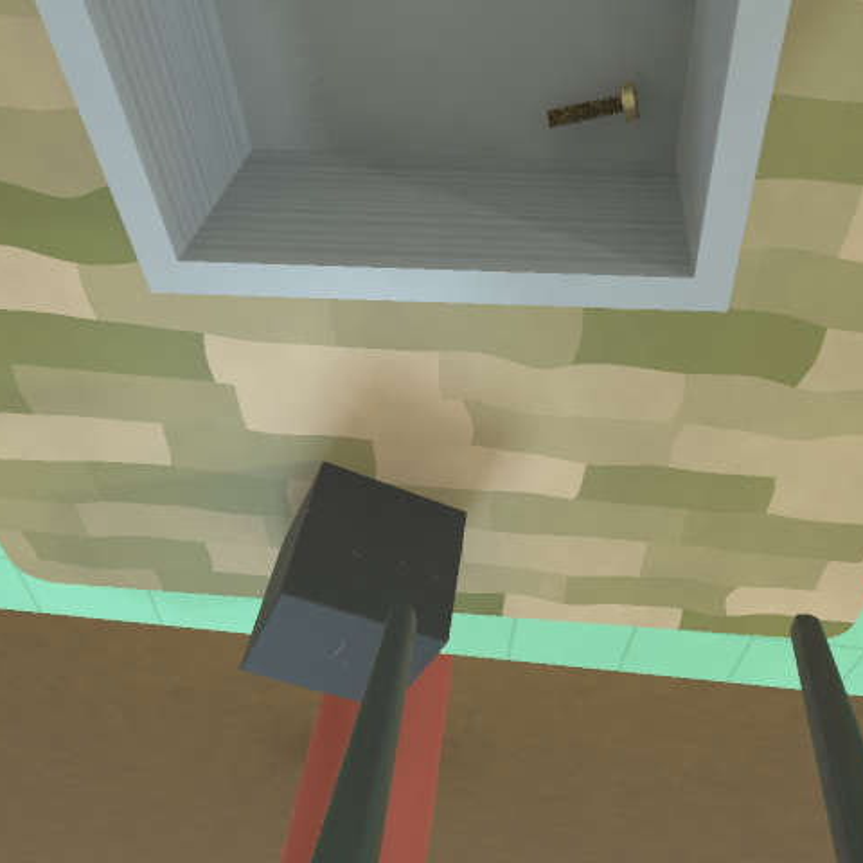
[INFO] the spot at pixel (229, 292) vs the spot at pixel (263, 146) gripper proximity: the spot at pixel (229, 292)
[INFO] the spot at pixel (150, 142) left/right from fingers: 7.7 cm to the left
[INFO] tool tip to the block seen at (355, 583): 11.0 cm
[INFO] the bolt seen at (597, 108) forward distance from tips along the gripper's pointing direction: 8.6 cm
